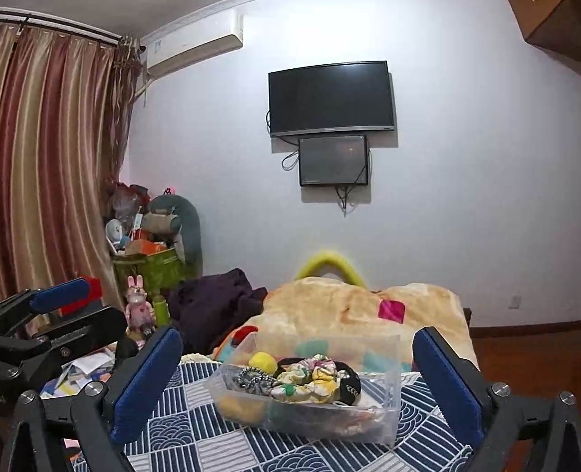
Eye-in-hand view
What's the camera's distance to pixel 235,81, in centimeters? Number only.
167.2
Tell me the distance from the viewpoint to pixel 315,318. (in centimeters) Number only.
82.7
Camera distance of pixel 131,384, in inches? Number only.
2.9
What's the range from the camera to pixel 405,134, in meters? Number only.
1.425
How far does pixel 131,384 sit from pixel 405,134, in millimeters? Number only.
1655
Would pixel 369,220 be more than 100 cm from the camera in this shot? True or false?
true
